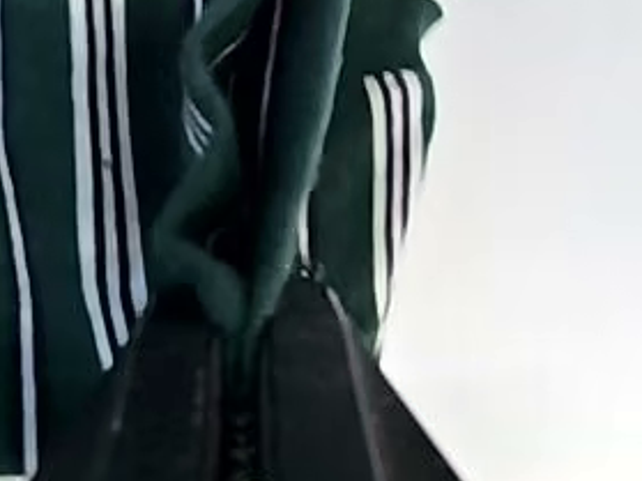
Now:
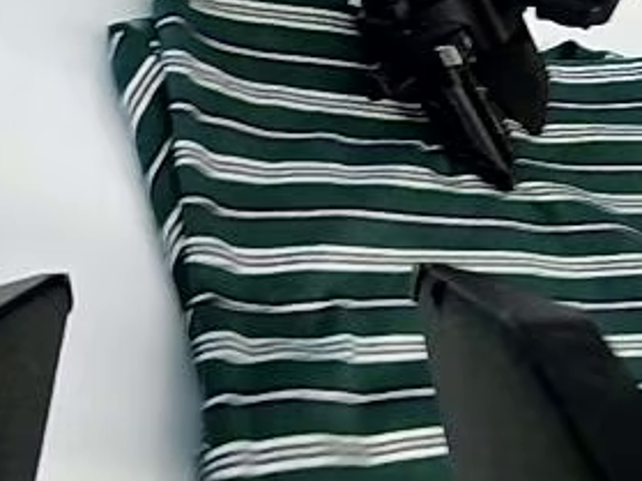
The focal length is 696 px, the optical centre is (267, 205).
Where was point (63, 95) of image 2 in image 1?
out of view
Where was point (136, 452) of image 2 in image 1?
out of view
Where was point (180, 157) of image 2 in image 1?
out of view
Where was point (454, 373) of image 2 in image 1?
on the gripper
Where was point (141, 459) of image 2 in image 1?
out of view
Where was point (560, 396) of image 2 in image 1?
on the gripper
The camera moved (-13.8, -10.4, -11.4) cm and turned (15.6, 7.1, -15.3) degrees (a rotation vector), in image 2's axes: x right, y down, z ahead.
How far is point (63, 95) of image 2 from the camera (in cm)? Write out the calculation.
Match in image 1: out of view, so can't triangulate
Estimated depth ≈ 26.6 cm
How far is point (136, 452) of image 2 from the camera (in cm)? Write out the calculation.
Match in image 1: out of view, so can't triangulate
Estimated depth ≈ 22.9 cm
